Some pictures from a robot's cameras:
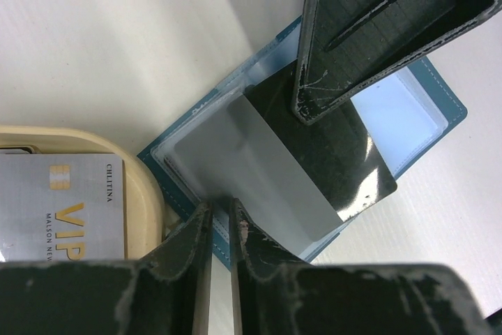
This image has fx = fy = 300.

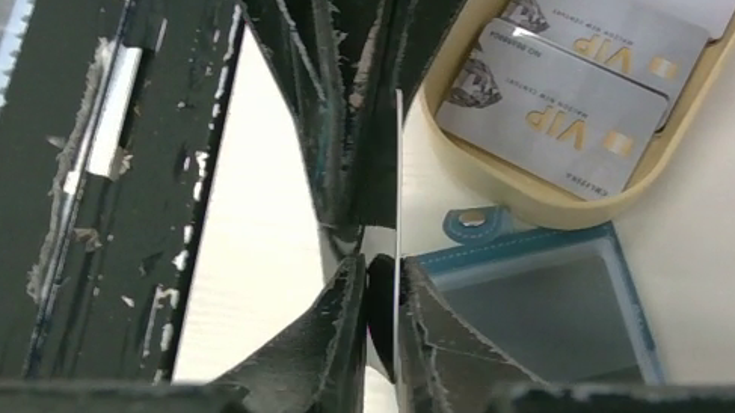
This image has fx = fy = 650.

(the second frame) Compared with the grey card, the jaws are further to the left in the image.
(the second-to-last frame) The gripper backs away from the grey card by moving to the right.
